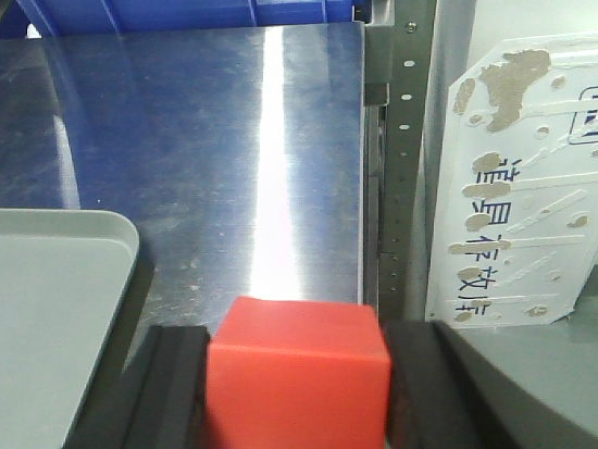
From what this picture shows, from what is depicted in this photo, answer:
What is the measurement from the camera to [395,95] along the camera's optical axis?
0.705 metres

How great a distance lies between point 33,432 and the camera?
26.9 cm

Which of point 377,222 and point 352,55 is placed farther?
point 377,222

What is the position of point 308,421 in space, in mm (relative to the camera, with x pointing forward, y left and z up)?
(99, -2, -36)

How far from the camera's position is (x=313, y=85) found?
0.437 m

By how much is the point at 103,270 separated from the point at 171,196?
7.0 cm

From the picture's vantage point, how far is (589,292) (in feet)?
3.718

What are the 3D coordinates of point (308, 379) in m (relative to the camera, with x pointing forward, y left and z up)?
(0.097, -0.002, -0.028)

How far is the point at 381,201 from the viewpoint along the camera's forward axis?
0.885 meters

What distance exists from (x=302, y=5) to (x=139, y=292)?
12.69 inches

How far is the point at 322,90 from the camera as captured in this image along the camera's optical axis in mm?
431

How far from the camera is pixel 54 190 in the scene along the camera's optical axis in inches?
14.97

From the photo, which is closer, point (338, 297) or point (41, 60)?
point (338, 297)

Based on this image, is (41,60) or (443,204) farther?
(443,204)

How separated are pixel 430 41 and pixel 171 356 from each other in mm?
626

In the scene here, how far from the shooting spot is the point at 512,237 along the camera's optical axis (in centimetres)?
95.6

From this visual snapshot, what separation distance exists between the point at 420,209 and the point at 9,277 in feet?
2.766
